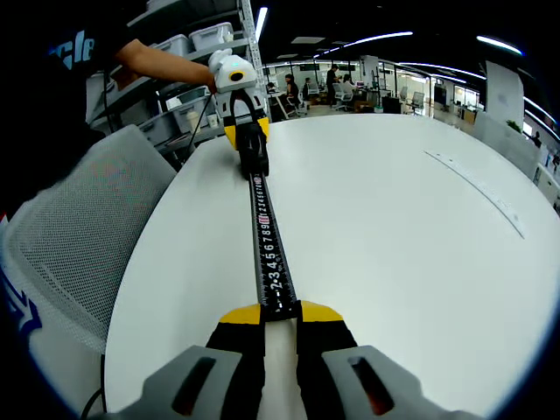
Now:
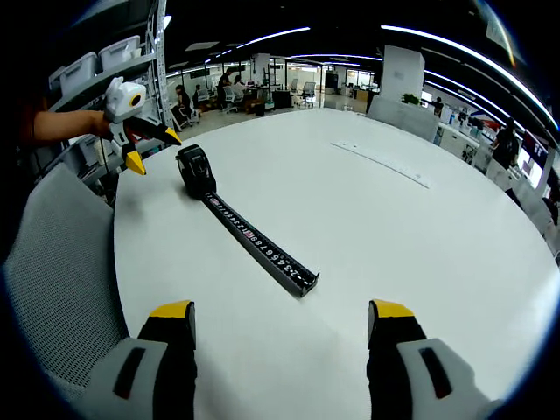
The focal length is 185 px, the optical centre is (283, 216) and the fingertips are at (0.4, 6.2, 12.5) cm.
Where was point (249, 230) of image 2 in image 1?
[268, 216]
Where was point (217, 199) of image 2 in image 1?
[262, 180]
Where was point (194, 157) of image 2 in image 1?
[248, 132]
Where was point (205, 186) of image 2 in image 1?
[256, 166]
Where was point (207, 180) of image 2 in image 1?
[259, 160]
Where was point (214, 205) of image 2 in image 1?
[255, 186]
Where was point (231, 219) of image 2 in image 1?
[259, 200]
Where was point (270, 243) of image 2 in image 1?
[277, 239]
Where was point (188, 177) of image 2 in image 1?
[242, 152]
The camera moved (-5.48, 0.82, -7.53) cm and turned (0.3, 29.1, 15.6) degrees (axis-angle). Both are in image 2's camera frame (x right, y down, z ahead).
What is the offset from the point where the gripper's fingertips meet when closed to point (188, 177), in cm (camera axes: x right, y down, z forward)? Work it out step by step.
Match in image 1: (242, 152)
Lens distortion: too large to triangulate
Depth ≈ 28.8 cm
Right of the camera ≈ -16.6 cm
Down from the camera ≈ -6.8 cm
Offset = (right, down, depth) - fingertips = (-16.6, -6.8, 28.8) - (0.4, 6.2, 12.5) = (-17.0, -13.0, 16.3) cm
Is that point where the fingertips would close? no
